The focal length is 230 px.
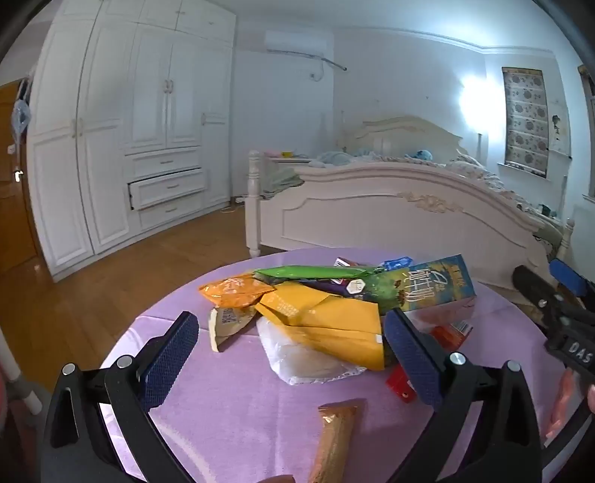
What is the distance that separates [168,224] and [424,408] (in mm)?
2383

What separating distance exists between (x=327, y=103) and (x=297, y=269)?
3273 millimetres

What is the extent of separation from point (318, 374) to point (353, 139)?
10.538ft

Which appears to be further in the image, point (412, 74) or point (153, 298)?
point (412, 74)

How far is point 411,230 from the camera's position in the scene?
3.394 ft

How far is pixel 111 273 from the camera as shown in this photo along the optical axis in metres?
1.256

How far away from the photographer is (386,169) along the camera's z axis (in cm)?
97.3

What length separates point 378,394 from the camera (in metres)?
0.172

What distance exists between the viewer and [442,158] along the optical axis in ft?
7.948

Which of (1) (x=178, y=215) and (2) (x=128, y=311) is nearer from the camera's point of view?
(2) (x=128, y=311)

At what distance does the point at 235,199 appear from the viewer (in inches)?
113.61

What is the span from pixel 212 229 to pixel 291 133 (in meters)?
1.694

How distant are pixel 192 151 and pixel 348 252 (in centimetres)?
229.6

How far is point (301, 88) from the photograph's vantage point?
2627mm

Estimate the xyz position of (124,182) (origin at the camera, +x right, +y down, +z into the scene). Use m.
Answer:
(-1.463, -0.519, 1.519)

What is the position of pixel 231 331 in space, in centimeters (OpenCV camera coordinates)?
(-6.8, 9.3, 21.9)

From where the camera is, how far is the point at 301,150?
2.984 meters

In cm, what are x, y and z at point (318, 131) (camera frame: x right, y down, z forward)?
(29.6, -153.9, 296.5)

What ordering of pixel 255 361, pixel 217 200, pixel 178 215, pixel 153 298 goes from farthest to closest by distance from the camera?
pixel 217 200
pixel 178 215
pixel 153 298
pixel 255 361

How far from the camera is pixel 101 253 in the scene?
4.640 ft

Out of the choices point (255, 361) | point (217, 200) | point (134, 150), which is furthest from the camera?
point (217, 200)

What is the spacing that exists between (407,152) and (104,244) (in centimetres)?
348.7

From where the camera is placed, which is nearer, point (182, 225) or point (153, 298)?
point (153, 298)
